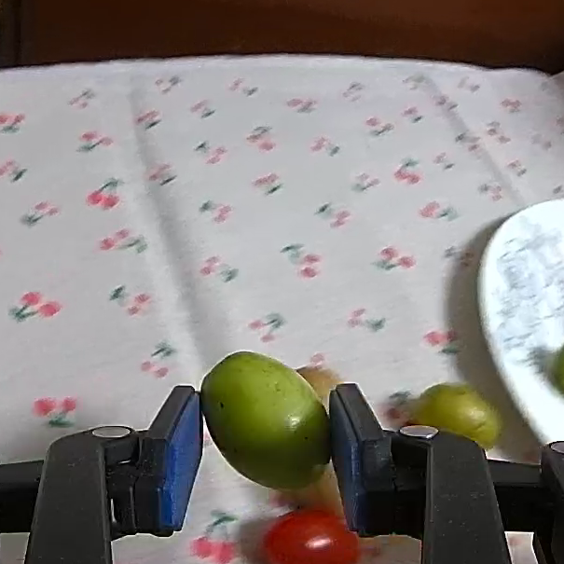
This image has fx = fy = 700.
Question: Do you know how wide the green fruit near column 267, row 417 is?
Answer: 2.3 centimeters.

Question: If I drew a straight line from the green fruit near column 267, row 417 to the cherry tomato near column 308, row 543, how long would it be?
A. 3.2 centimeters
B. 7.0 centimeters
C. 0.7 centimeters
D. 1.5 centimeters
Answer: B

